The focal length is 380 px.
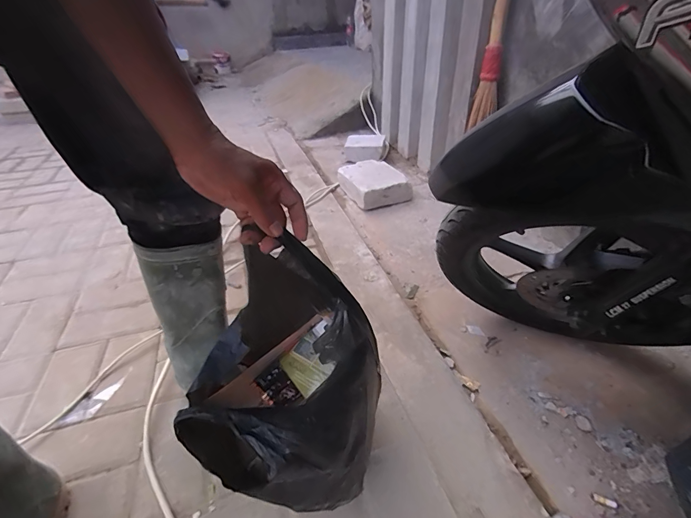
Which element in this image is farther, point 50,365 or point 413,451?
point 50,365

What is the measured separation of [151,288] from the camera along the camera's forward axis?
0.513m

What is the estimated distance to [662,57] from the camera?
0.234 metres

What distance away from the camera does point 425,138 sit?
142.5 cm

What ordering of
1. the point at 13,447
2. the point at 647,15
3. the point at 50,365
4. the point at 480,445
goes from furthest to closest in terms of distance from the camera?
1. the point at 50,365
2. the point at 480,445
3. the point at 13,447
4. the point at 647,15

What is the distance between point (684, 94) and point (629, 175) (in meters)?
0.122

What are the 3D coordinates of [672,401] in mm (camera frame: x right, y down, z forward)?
(555, 243, 637)

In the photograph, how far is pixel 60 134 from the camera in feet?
1.342

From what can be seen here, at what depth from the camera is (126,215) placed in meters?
0.449

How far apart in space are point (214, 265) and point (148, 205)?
0.125 meters

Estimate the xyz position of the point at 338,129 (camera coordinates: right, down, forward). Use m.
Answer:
(-0.037, -0.678, 1.958)

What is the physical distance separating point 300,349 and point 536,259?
42.6 cm

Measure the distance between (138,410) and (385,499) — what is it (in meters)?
0.446

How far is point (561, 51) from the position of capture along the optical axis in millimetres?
889

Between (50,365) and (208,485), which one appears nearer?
(208,485)

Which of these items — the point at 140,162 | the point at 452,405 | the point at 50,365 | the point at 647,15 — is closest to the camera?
the point at 647,15

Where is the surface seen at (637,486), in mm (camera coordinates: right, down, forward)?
(421, 328, 540)

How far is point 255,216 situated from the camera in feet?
1.253

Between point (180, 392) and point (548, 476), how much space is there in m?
0.627

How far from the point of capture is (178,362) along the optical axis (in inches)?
24.29

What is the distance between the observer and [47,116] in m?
0.401

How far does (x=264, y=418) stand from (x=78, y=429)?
1.641ft

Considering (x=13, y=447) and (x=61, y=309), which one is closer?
(x=13, y=447)
